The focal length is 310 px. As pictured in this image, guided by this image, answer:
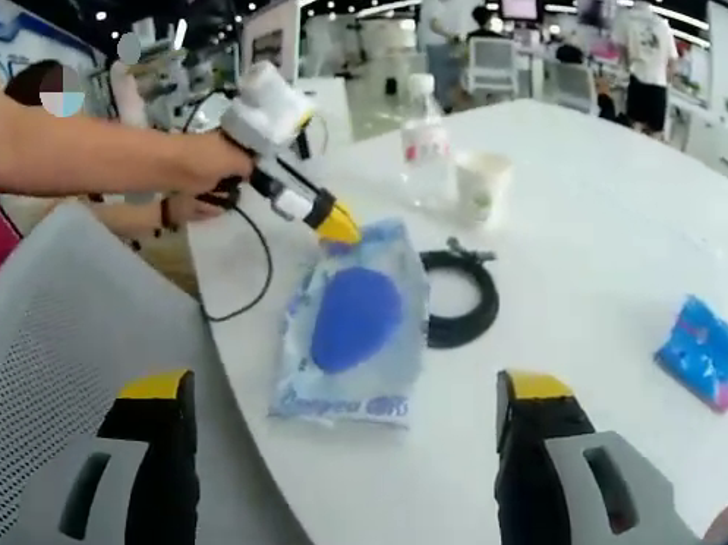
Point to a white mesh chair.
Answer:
(28, 380)

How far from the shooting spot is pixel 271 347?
266 mm

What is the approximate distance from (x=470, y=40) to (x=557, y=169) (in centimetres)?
253.4

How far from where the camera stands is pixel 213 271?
0.36 metres

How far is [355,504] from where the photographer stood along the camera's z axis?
16.0 cm

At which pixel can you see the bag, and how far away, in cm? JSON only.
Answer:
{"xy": [358, 320], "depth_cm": 26.0}

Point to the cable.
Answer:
(460, 306)

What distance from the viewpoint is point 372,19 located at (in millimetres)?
3727

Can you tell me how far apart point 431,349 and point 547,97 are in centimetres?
397.2

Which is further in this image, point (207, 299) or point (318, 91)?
point (318, 91)

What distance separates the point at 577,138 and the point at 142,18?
501.8 centimetres

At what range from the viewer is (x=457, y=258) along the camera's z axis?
1.012 ft

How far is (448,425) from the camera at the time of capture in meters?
0.20

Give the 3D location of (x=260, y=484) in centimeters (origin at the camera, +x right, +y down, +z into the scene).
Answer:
(-6.9, 15.3, 17.4)

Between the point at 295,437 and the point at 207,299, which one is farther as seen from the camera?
the point at 207,299

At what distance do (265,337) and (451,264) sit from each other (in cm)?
19.5

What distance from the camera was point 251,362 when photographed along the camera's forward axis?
254 mm

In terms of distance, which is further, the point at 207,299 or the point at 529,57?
the point at 529,57

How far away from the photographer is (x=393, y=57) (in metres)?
3.76

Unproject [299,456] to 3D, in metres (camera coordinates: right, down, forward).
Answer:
(-0.042, 0.131, 0.189)
